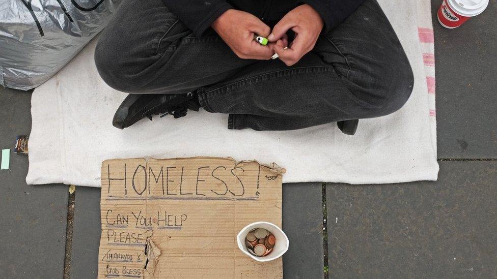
The estimated width of the disposable coffee cup seen at (272,229) is 9.2 cm.
The length of the cardboard sign is about 33.6 cm.
The camera sees the black sneaker seen at (153,107) at a depth of 94.0 cm.
From the lens, the paving slab seen at (293,225) is about 95.4 cm away.
From the lens, the cardboard sign is about 94.4 cm away.
